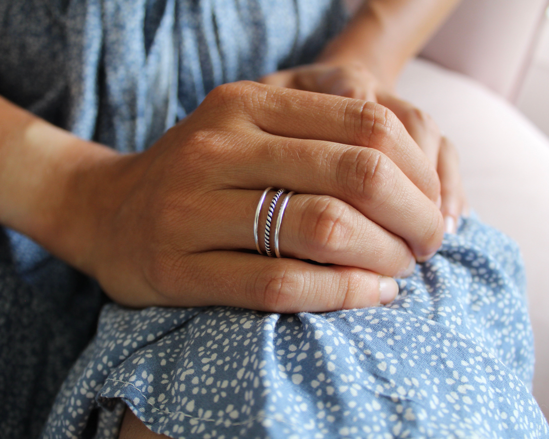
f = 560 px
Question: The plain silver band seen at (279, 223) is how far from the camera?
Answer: Roughly 14.5 cm.

